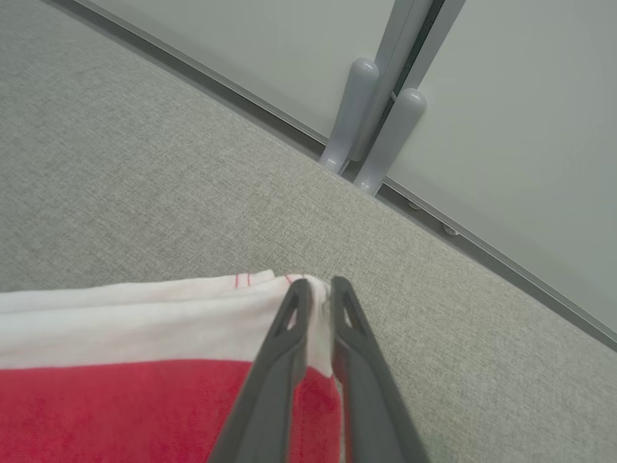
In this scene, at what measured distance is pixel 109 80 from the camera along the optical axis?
0.662 feet

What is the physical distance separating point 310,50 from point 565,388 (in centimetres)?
44.8

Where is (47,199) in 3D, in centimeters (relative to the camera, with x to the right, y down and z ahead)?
(-12.3, -1.5, 15.1)

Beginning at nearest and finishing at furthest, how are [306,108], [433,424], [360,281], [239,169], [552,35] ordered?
[433,424] → [360,281] → [239,169] → [552,35] → [306,108]

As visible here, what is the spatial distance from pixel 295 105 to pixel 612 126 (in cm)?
39.8

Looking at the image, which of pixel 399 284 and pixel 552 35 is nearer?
pixel 399 284

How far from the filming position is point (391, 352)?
146mm

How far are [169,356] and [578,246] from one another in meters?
0.508

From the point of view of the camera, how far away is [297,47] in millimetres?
445

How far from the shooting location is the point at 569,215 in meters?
0.389

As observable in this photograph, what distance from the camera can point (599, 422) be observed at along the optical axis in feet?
0.504

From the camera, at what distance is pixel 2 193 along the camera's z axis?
0.148 meters

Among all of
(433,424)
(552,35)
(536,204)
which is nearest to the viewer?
(433,424)

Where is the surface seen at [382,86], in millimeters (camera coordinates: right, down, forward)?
(94, -185, 419)

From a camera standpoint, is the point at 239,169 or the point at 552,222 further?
the point at 552,222

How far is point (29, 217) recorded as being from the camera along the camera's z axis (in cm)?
14.5

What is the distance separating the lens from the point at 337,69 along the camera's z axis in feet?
1.431

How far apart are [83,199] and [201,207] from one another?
0.055 m

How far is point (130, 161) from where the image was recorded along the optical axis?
6.77 inches

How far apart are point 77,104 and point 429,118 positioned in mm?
370

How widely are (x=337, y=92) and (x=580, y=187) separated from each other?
0.325 m

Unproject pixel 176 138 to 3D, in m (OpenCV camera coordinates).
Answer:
(-0.076, -0.053, 0.188)

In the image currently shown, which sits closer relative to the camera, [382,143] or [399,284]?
[399,284]
